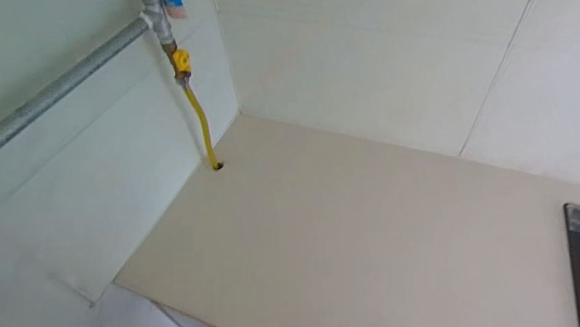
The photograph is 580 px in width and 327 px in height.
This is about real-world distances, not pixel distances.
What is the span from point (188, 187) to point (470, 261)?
2.024ft

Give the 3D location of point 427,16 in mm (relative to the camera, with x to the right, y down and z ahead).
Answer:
(275, -293, 689)

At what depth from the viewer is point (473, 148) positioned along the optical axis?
803 millimetres

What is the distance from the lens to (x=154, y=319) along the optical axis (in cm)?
88.3

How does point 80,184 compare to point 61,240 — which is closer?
point 61,240

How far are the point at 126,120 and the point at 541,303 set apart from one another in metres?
0.893

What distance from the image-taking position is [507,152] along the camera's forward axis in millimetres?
784

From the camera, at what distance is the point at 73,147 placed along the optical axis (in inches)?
25.20

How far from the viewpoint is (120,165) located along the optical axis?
2.494 feet

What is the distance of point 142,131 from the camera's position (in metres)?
0.835

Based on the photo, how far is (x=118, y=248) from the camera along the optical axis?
73.3cm

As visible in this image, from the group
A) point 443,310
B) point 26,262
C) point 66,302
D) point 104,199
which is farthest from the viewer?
point 104,199

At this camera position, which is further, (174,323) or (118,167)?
(174,323)

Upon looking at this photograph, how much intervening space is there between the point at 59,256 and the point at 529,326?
2.641ft

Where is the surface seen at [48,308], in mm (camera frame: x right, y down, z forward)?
(-374, 224, 534)

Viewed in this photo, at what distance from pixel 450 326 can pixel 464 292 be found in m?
0.067

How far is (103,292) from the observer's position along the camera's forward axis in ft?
2.222

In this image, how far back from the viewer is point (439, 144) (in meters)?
0.836

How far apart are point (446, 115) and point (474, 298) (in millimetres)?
387

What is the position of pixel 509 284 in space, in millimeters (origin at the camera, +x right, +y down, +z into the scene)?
(393, 218, 620)

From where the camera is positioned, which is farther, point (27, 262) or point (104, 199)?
point (104, 199)

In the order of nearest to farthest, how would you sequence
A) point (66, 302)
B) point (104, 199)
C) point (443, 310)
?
point (66, 302)
point (443, 310)
point (104, 199)

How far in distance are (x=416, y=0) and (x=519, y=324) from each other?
0.622 m
